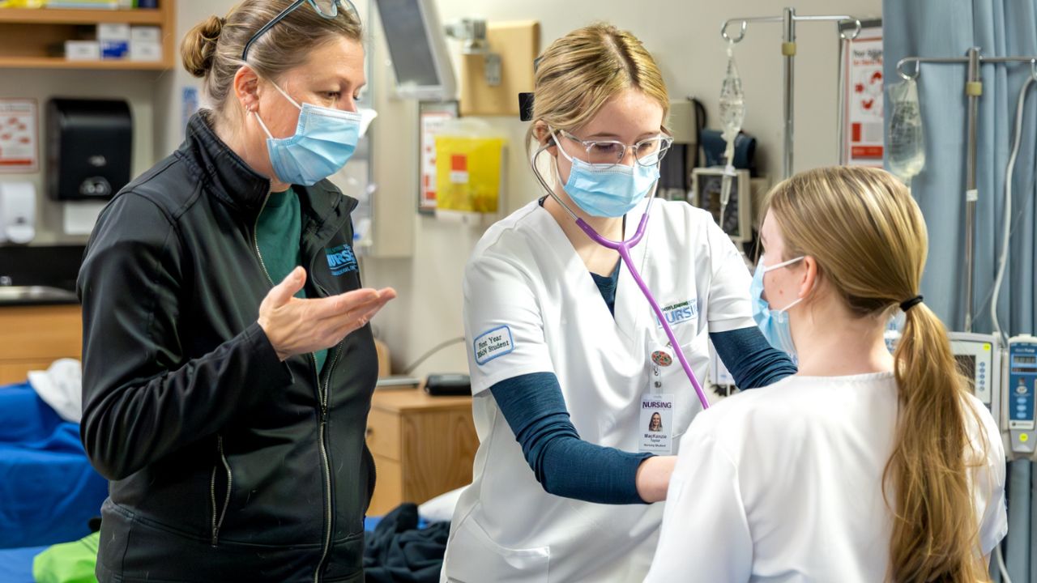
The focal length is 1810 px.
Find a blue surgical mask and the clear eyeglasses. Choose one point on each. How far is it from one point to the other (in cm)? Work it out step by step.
Blue surgical mask: at (313, 143), depth ~ 233.1 cm
Clear eyeglasses: at (619, 150), depth ~ 234.8 cm
Offset in the image plane ~ 39.6 cm
Depth offset = 234.8 - 233.1 = 1.7 cm
Distance = sqrt(offset in the image plane**2 + depth offset**2) = sqrt(39.6**2 + 1.7**2) = 39.6 cm
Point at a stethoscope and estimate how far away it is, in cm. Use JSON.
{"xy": [629, 265], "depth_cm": 235.2}
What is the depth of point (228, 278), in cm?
223.2
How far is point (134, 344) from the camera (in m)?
2.134
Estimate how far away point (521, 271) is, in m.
2.327
